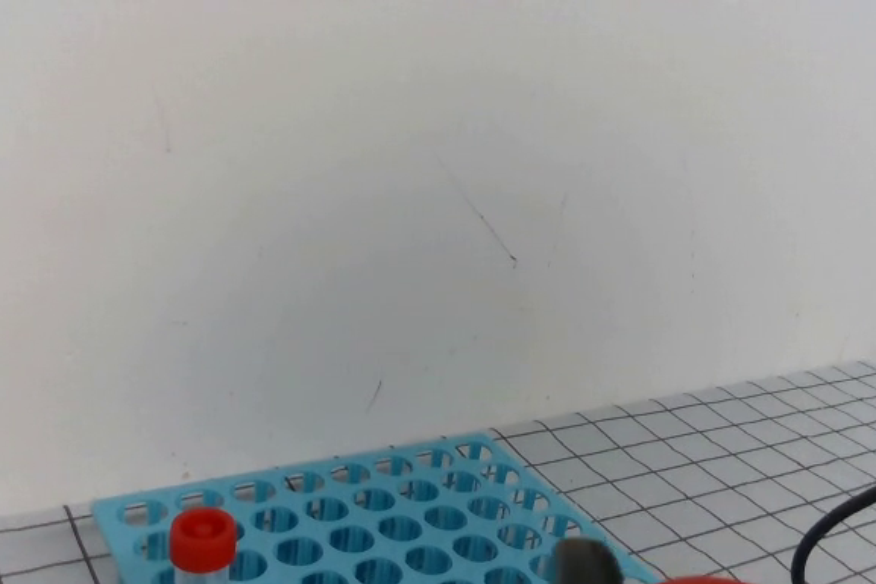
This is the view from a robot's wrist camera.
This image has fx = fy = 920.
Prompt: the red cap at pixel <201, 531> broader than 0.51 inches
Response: yes

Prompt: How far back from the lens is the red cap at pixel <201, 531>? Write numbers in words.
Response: eighteen inches

